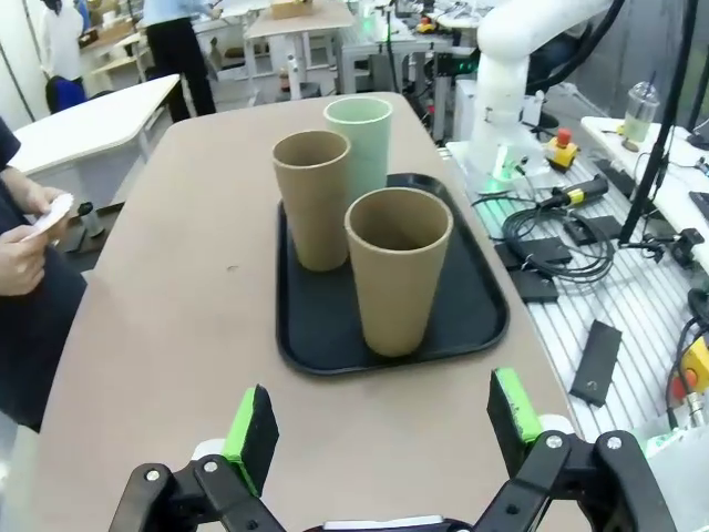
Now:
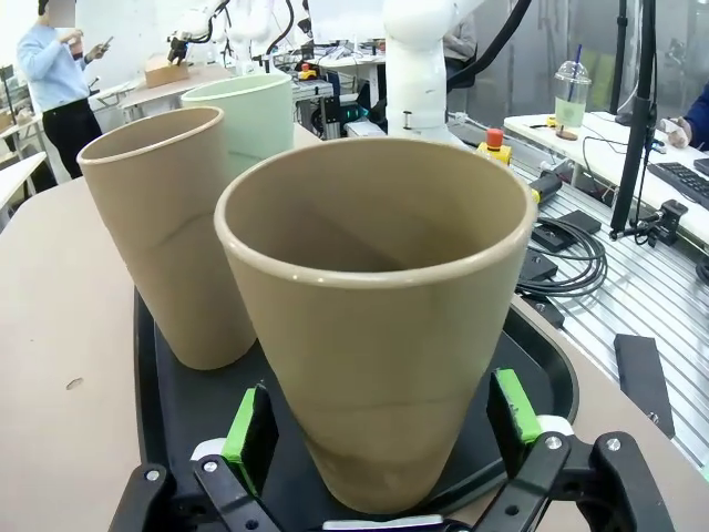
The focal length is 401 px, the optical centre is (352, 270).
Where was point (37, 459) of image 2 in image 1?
[203, 306]
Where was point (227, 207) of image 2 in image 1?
[347, 216]
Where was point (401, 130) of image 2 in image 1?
[482, 121]
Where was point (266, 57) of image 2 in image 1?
[388, 8]
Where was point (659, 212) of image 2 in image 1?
[677, 236]
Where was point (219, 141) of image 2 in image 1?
[345, 162]
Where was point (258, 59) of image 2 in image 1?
[381, 8]
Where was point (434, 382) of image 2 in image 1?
[400, 286]
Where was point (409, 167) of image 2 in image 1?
[420, 205]
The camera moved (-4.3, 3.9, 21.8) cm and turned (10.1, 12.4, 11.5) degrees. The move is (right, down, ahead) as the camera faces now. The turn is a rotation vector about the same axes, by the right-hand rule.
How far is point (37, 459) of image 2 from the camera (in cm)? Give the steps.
In image 1: (203, 306)
Lens distortion: too large to triangulate
Depth by eye ≈ 19.1 cm
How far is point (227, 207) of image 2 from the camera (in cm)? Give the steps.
In image 1: (347, 216)
Lens distortion: small
Corrected for the turn = (347, 216) rotated by (-10.1, -12.4, -11.5) degrees = (255, 297)
Parallax in y = 297 − 207 = 90 px
Pixels from centre = 297 − 270 = 27 px
Depth = (focal length × move down − pixels from centre × move ahead) / parallax = (401 × 3.9 − 27 × 21.8) / 90 = (1563.9 − 588.6) / 90 = 975.3 / 90 = 10.8 cm
